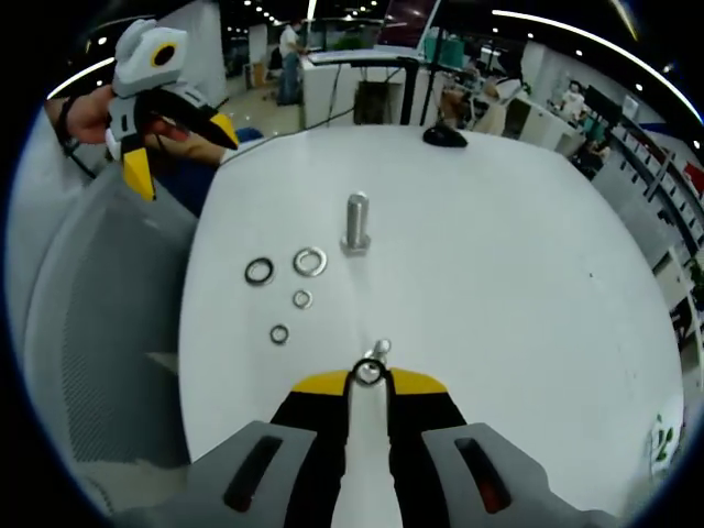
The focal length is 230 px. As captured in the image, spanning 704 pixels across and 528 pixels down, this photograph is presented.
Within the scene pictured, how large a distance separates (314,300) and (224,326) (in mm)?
94

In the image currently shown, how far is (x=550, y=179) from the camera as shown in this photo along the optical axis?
1.381 feet

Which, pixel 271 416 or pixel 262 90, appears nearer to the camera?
pixel 271 416

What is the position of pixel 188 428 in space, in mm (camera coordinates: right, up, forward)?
(-157, -147, 132)

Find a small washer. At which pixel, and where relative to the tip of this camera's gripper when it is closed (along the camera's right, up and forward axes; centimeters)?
[372, 372], offset (0.4, 0.2, 0.0)

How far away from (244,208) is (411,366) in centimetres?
28.6

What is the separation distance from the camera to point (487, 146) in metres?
0.465

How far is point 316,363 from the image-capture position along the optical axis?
0.183 meters

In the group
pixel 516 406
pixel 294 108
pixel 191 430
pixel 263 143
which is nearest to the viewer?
pixel 191 430

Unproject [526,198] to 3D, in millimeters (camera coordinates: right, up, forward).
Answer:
(317, 133, 345)

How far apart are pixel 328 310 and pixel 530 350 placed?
218 millimetres

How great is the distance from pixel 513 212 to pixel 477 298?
19.7 cm

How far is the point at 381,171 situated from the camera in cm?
34.9

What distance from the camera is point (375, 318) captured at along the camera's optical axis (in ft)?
0.687

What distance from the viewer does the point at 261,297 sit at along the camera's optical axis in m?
0.216

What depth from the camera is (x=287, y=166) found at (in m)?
0.352

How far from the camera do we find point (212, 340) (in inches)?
7.33

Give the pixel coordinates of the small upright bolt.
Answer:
(380, 350)

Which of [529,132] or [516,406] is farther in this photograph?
[529,132]
